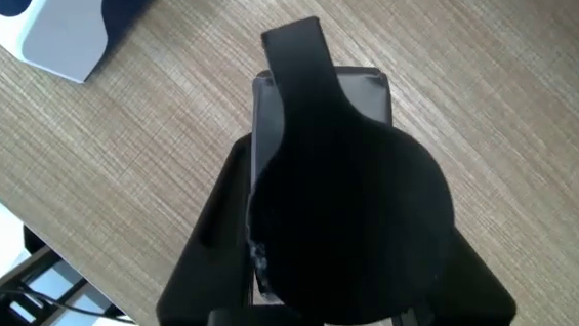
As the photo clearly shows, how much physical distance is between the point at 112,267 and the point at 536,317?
24.4 centimetres

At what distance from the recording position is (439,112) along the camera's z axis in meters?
0.180

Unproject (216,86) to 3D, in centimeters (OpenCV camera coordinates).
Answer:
(-3.9, -4.1, 18.0)

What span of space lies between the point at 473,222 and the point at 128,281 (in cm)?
19.9

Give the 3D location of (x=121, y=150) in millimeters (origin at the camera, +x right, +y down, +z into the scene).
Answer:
(-94, -7, 184)

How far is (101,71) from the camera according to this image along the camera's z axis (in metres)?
0.179

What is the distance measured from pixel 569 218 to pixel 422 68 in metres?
0.115

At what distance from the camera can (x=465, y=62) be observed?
177mm

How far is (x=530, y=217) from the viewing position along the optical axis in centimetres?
18.6

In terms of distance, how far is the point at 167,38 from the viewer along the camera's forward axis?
177 millimetres

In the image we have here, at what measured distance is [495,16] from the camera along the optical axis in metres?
0.174

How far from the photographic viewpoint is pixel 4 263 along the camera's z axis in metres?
0.760

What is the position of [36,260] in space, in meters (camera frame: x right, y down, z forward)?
(-0.465, 0.180, 0.599)

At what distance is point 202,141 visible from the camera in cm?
18.3

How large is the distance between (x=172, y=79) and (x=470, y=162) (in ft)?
0.547

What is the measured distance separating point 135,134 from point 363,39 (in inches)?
5.23

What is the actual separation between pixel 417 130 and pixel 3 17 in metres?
0.187

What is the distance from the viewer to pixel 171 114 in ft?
0.595
